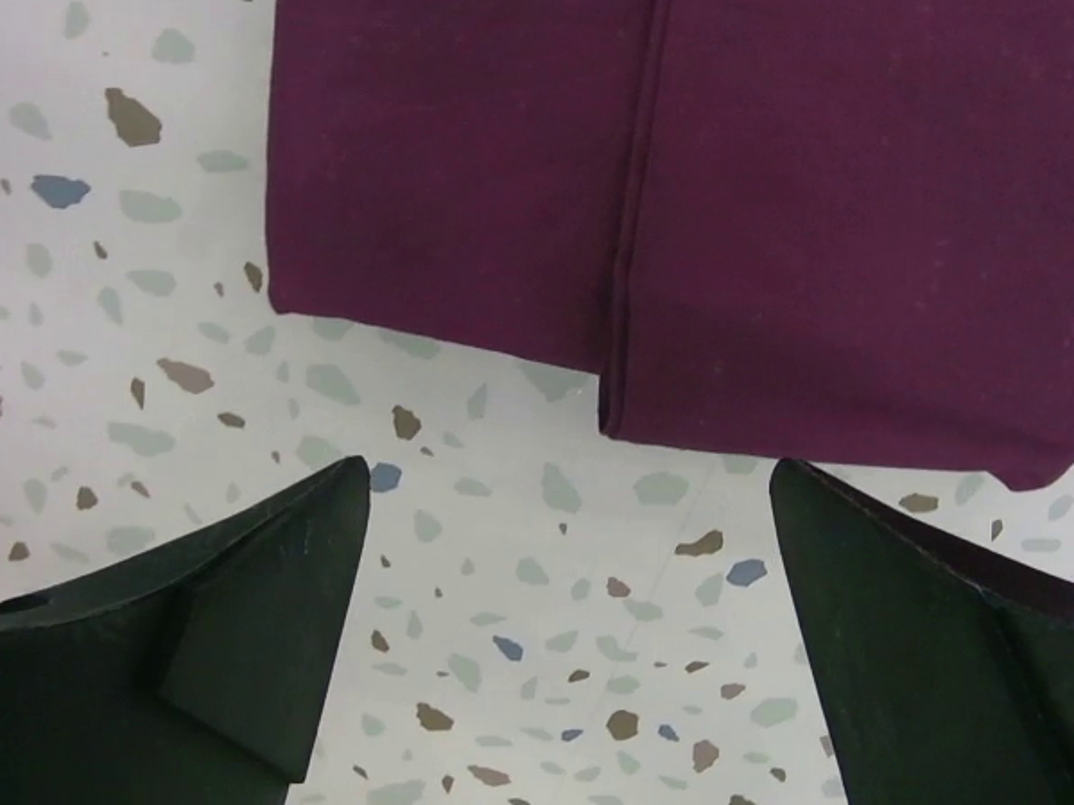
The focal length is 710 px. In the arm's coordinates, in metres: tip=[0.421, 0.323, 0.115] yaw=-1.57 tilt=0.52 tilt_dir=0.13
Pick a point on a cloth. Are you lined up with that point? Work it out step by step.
Cloth: pixel (805, 194)
Where the gripper would land: (588, 361)
Gap right in the image ≈ 0.058 m
Gap up in the image ≈ 0.051 m
Image right, in the arm's axes = (cos(yaw), sin(yaw)) = (cos(-1.57), sin(-1.57)) = (0.001, -1.000)
Image up, in the arm's axes = (-sin(yaw), cos(yaw)) = (1.000, 0.001)
Move = gap right × image right + gap up × image up = 0.058 × (0.001, -1.000) + 0.051 × (1.000, 0.001) = (0.051, -0.058) m
Goal = tip + move = (0.421, 0.323) + (0.051, -0.058) = (0.472, 0.265) m
Distance to move = √(0.051² + (-0.058)²) = 0.077 m
Lined up (within 0.02 m)? 0.077 ≥ 0.02, so no
